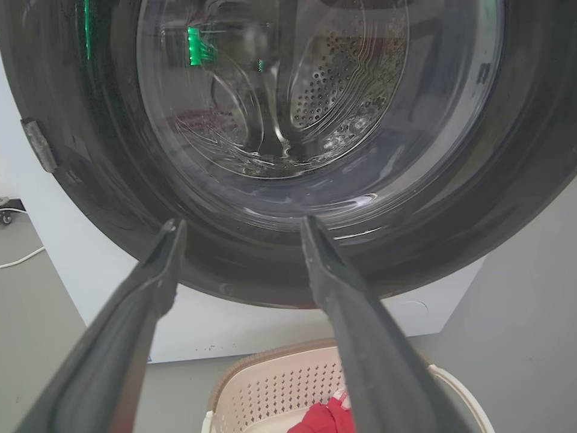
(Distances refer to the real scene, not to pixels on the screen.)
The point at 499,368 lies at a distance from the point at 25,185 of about 79.1 centimeters.
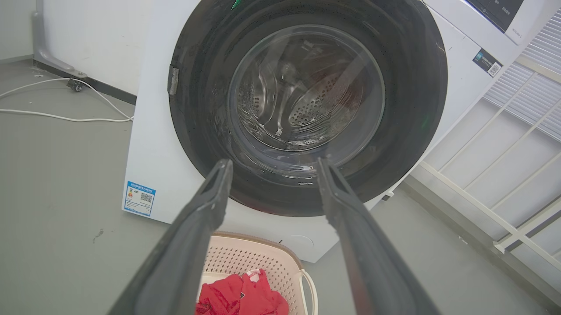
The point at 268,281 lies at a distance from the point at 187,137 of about 45.0 centimeters.
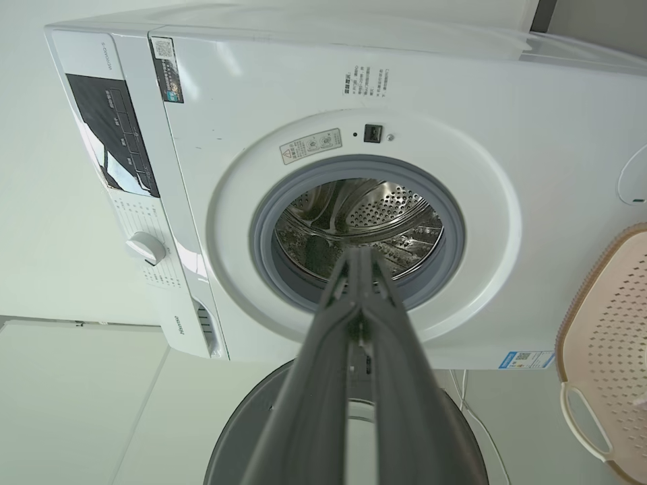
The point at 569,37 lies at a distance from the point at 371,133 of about 67.2 centimeters.
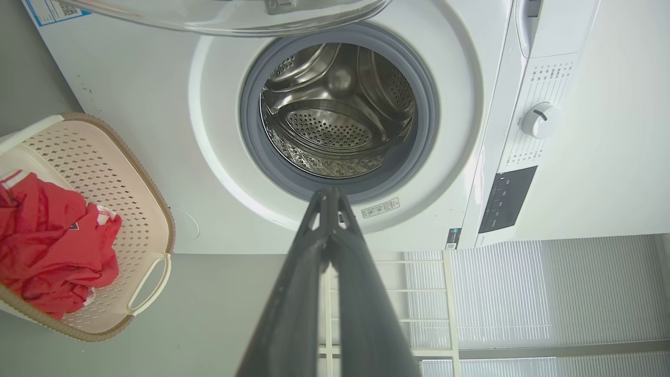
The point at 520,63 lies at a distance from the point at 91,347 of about 90.2 centimeters.
